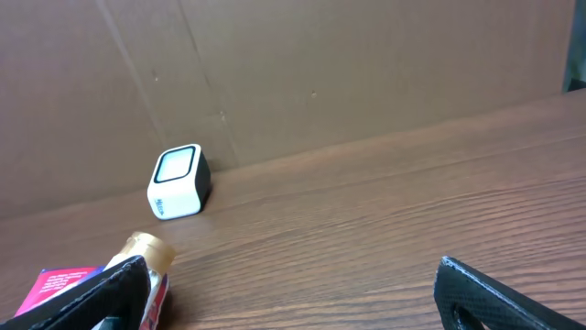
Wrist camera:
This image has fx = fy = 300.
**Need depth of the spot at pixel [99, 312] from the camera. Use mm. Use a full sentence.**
The spot at pixel [99, 312] appears at a camera distance of 72mm.

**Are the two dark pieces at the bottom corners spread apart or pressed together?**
Spread apart

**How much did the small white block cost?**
Can't tell from the photo

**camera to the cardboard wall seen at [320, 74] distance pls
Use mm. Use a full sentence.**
The estimated depth of the cardboard wall seen at [320, 74] from the camera is 579mm.

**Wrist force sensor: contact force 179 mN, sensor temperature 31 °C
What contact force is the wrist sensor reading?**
The contact force reads 179 mN.

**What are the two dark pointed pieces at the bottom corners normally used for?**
Gripping objects

